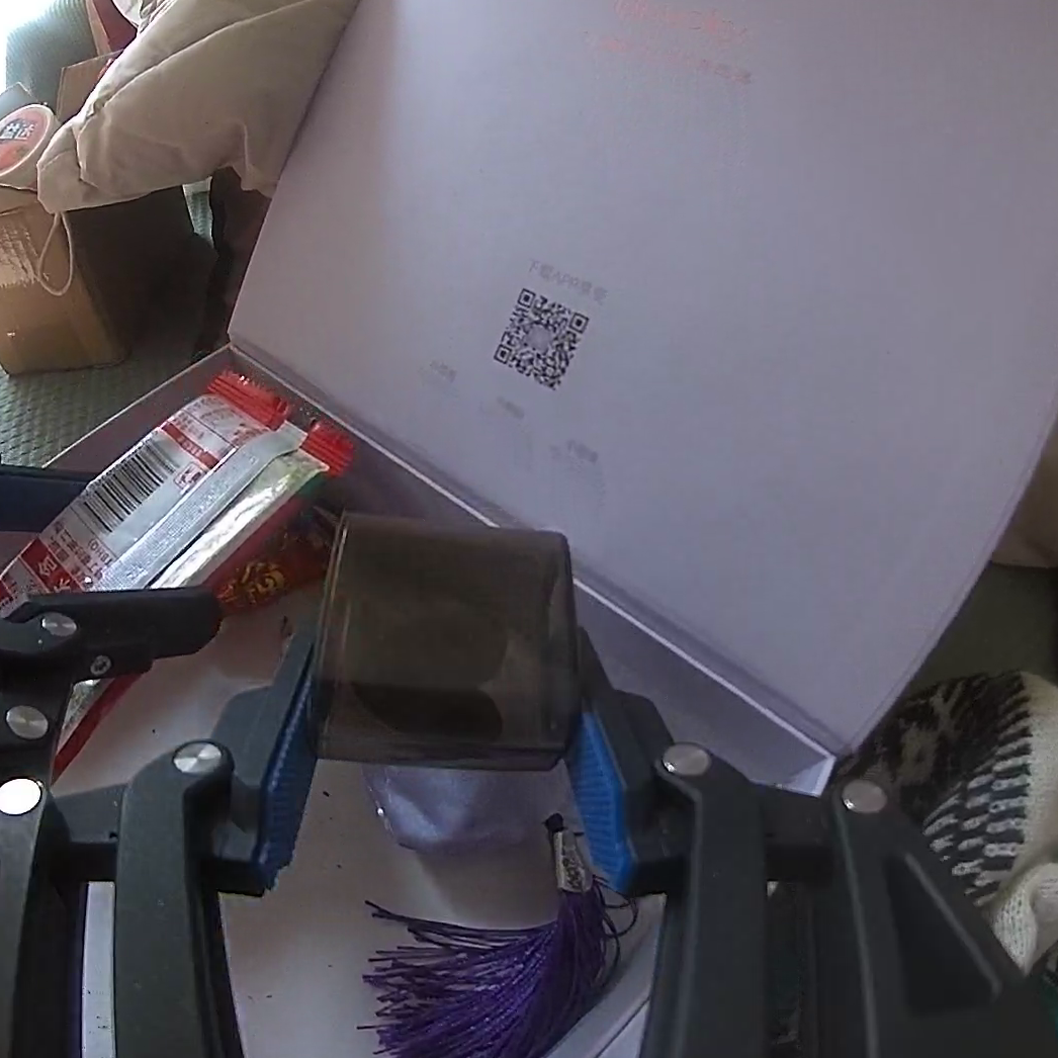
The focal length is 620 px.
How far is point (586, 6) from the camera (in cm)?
12.5
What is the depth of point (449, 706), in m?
0.095
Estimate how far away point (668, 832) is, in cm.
6.8
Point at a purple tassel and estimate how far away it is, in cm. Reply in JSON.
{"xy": [502, 979], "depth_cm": 12.1}
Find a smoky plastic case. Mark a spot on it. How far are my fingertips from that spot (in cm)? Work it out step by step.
Where the fingertips would meet: pixel (442, 646), depth ~ 12.9 cm
Smoky plastic case: pixel (448, 646), depth ~ 10.0 cm
Forward = object depth - fingertip depth = 10.0 - 12.9 = -2.9 cm
Right of the fingertips ~ 0.1 cm
Down from the fingertips ~ -0.8 cm
Distance = sqrt(forward**2 + right**2 + down**2) = sqrt((-2.9)**2 + 0.1**2 + (-0.8)**2) = 3.0 cm
